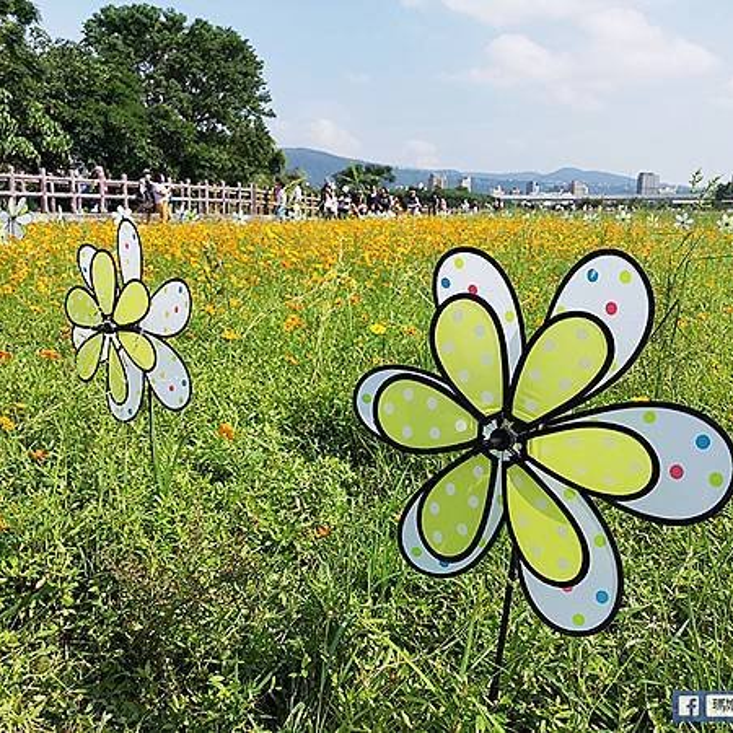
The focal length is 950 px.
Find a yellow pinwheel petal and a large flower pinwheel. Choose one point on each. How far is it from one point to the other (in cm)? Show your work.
Yellow pinwheel petal: pixel (596, 460), depth ≈ 109.7 cm
Large flower pinwheel: pixel (541, 435), depth ≈ 113.2 cm
Difference in the image plane ≈ 6.4 cm
Depth difference = 113.2 - 109.7 = 3.5 cm
Total distance = √(difference in the image plane² + depth difference²) = √(6.4² + 3.5²) = 7.3 cm
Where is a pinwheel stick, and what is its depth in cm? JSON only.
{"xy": [504, 627], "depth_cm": 118.4}
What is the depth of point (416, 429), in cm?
120.1
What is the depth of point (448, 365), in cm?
118.3
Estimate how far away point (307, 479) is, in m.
1.650
